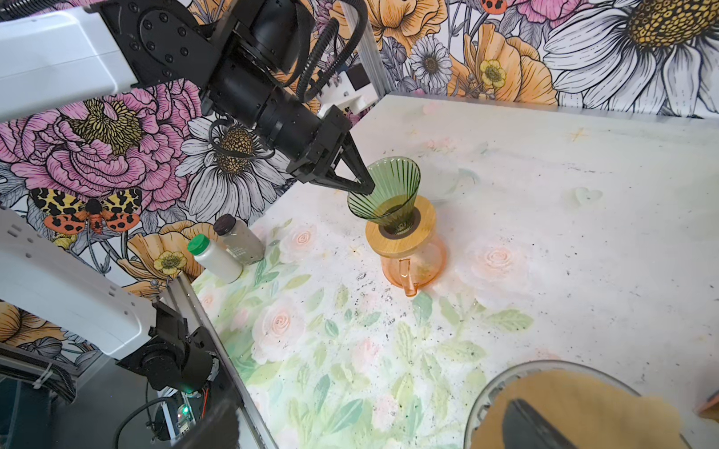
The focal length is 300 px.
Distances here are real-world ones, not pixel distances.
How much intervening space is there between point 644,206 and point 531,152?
187 millimetres

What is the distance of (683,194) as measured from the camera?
37.9cm

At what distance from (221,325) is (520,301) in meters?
0.520

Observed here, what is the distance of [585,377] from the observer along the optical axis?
6.56 inches

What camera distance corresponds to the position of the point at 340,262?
550 millimetres

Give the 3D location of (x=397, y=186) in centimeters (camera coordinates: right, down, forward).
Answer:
(5.0, -4.4, 39.1)

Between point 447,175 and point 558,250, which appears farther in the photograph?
point 447,175

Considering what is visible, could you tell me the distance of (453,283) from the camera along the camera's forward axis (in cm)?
43.1

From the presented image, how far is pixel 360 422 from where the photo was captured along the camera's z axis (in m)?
0.363

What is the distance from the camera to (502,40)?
60.2 centimetres

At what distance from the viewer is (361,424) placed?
36.2 cm

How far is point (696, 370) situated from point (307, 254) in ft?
1.806

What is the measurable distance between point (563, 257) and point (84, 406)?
0.888m

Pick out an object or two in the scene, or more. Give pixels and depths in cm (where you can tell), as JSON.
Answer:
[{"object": "orange carafe", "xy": [413, 262], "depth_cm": 40.8}, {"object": "brown paper coffee filter", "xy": [600, 406], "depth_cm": 15.6}, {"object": "mat", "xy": [368, 286], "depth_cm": 48.9}, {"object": "clear ribbed dripper", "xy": [388, 186]}]

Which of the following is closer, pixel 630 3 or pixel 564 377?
pixel 564 377

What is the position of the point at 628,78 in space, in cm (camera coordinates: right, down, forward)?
(44.4, -22.4, 49.1)

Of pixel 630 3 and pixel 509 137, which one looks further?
pixel 509 137

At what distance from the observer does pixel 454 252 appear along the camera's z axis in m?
0.463
